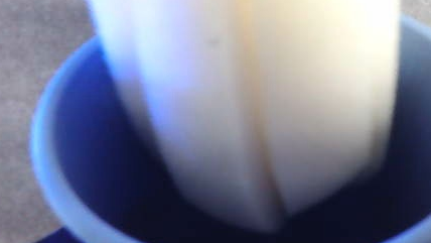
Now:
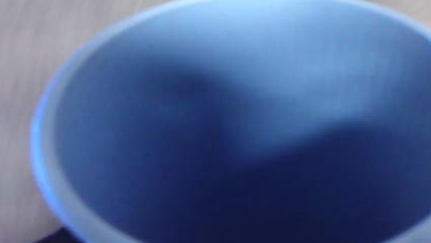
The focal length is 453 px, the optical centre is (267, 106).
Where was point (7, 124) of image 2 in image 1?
[35, 21]
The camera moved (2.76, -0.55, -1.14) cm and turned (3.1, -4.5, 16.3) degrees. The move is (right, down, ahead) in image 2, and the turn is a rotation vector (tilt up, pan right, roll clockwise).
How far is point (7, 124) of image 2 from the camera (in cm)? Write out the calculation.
Same point in image 1: (35, 21)
Lens distortion: small
With the camera's turn undone = (35, 21) rotated by (-3.1, 4.5, -16.3) degrees = (68, 109)
Parallax in x = 68 - 7 = 61 px
Pixels from centre = 68 - 267 = -199 px
Depth = (focal length * move right - pixels from centre * move ahead) / parallax = (453 * 2.76 - (-199) * (-1.14)) / 61 = (1250.28 - 226.86) / 61 = 1023.42 / 61 = 16.8 cm
